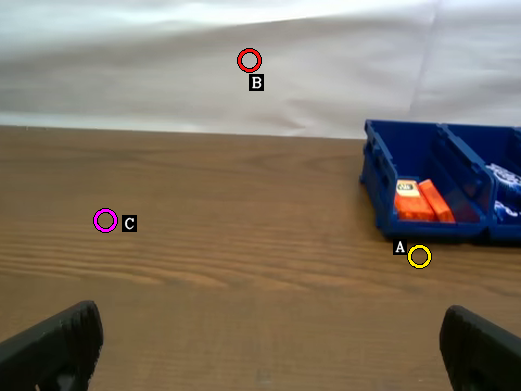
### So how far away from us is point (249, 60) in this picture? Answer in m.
Point (249, 60) sits about 0.523 m away.

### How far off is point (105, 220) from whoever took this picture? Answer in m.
Roughly 0.399 m.

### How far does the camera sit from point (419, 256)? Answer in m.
Estimated at 0.360 m.

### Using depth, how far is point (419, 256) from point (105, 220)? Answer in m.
About 0.343 m apart.

